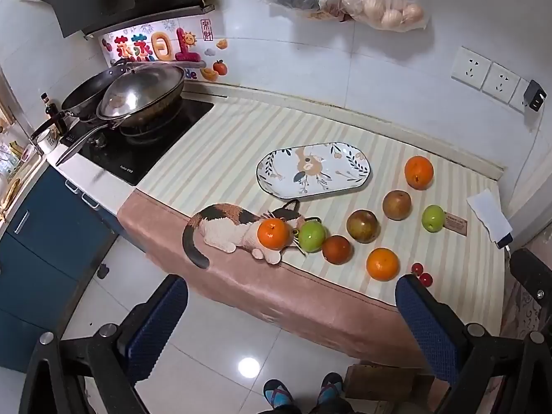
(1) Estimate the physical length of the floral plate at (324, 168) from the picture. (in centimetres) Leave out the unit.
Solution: 28.0
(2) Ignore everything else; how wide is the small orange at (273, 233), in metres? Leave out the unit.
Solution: 0.065
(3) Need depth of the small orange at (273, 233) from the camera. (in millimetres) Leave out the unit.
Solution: 487
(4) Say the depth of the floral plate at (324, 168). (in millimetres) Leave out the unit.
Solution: 631
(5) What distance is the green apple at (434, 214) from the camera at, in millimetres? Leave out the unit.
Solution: 501
